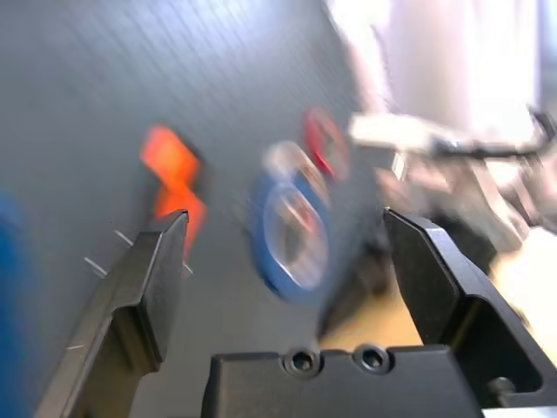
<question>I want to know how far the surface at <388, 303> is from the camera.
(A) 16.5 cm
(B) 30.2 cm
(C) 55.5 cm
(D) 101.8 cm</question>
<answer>C</answer>
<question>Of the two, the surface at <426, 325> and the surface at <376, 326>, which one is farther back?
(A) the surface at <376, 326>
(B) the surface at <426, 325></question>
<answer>A</answer>
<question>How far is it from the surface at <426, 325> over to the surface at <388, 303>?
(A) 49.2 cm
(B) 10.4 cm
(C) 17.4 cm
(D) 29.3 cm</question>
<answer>A</answer>
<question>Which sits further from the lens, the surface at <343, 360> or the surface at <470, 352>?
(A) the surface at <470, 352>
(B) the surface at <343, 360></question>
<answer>A</answer>
